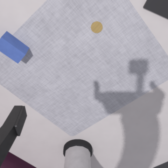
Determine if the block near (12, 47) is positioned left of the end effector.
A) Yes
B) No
A
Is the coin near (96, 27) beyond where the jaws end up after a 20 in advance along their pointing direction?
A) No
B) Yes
A
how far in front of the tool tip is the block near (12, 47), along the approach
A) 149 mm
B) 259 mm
B
